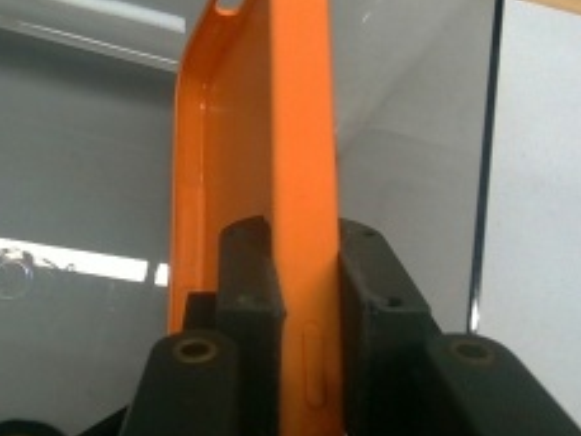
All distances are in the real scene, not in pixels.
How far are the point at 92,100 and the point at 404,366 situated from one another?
147mm

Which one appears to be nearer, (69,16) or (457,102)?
(457,102)

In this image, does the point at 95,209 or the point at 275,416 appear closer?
the point at 275,416

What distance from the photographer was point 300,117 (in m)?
0.097

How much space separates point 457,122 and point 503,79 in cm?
13.6

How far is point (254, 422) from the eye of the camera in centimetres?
7.6

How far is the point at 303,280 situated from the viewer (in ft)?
0.289

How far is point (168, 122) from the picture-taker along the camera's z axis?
0.186m

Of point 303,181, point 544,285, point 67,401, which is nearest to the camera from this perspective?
point 303,181

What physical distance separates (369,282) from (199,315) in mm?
27

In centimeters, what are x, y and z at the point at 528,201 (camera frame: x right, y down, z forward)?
(8.6, -0.6, 20.9)

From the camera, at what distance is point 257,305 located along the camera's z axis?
7.5cm

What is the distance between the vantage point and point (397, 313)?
0.241 ft

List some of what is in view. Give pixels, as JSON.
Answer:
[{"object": "thin orange plastic phone case", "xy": [267, 125]}]

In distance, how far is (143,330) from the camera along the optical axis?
6.47 inches

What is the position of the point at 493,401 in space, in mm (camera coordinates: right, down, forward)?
(22, 20, 62)

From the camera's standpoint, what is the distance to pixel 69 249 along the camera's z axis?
6.54 inches
